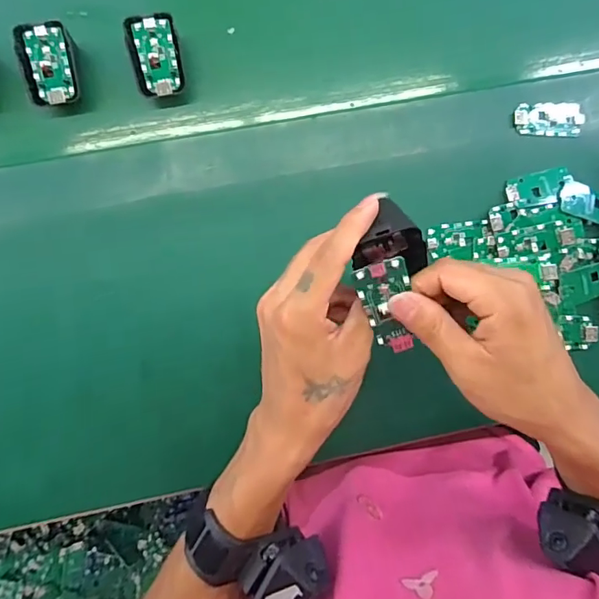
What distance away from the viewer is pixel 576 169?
0.409 meters

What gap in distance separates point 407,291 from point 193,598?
0.779 feet

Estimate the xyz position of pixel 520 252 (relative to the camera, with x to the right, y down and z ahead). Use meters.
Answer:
(0.194, -0.044, 0.402)

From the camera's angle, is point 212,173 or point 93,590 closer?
point 212,173

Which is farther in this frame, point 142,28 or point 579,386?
point 142,28

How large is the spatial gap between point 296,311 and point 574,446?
0.564 feet

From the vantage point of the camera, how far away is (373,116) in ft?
1.345

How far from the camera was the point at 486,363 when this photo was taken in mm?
266

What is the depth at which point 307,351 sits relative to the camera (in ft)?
0.925

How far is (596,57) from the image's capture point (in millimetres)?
413

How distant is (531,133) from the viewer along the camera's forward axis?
40.7 centimetres

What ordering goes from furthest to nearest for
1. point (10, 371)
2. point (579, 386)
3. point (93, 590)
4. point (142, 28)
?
point (93, 590)
point (10, 371)
point (142, 28)
point (579, 386)

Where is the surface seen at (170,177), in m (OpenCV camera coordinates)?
(-0.112, -0.112, 0.417)

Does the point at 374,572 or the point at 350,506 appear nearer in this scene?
the point at 374,572

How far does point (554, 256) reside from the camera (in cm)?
39.8

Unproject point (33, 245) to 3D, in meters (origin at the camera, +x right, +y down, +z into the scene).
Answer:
(-0.233, -0.055, 0.441)

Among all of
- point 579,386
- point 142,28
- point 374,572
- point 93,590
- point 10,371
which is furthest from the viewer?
point 93,590

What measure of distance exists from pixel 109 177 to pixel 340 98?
0.222 m

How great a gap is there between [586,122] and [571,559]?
0.345m

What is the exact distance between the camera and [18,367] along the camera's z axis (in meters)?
0.435

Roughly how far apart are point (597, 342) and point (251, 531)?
323 millimetres

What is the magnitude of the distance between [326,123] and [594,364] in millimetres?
323

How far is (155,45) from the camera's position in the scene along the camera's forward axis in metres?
0.393
